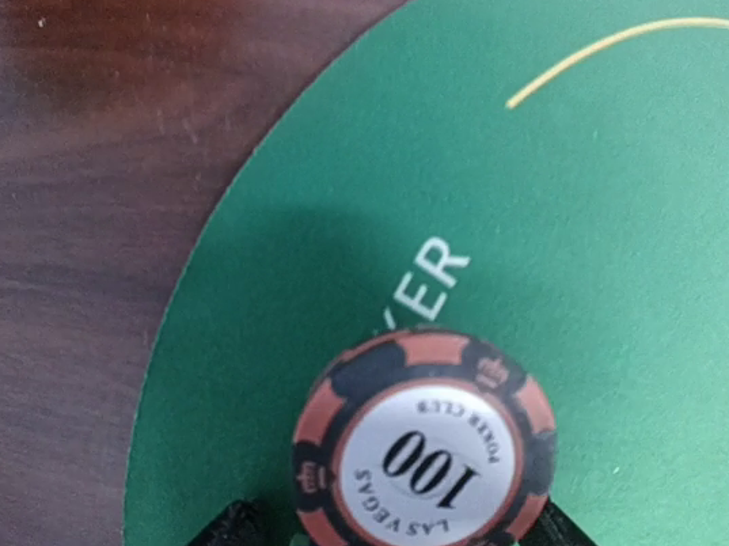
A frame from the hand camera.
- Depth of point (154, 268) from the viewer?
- 9.6cm
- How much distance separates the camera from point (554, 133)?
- 10.3cm
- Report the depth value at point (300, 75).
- 10.0cm
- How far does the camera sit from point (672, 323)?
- 10.4cm
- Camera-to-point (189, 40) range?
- 9.8cm
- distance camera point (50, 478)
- 9.1cm
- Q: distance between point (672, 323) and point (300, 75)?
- 11.5cm
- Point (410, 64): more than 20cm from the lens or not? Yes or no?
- no
